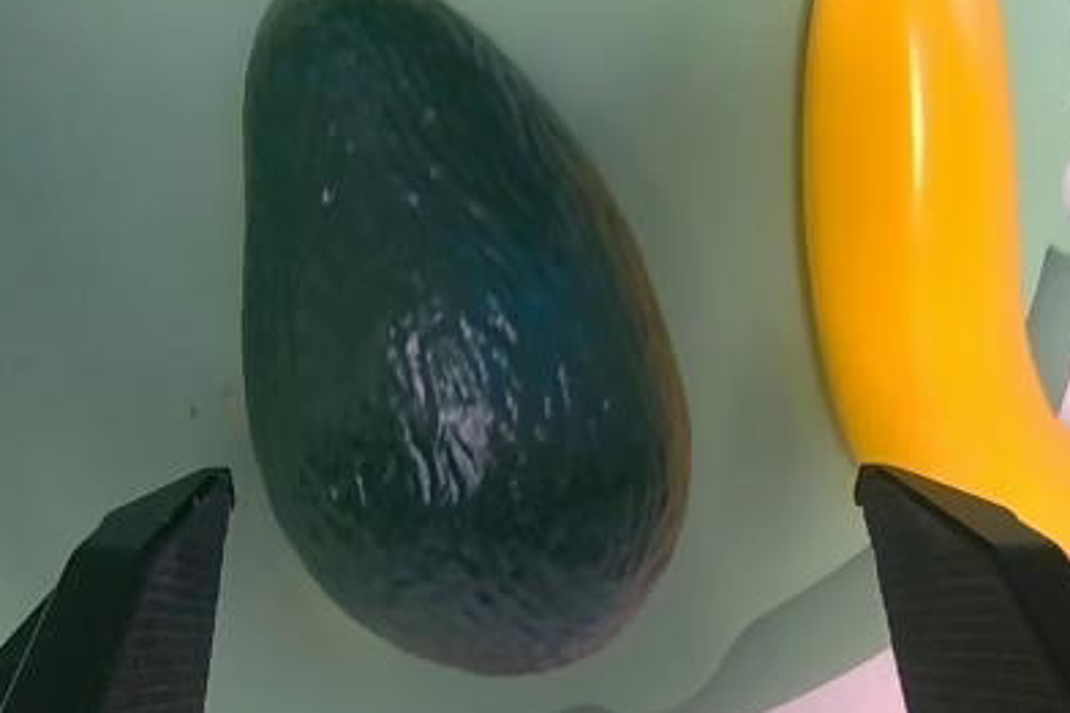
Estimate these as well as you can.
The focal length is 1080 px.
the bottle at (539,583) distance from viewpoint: not visible
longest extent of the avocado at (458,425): 3 in
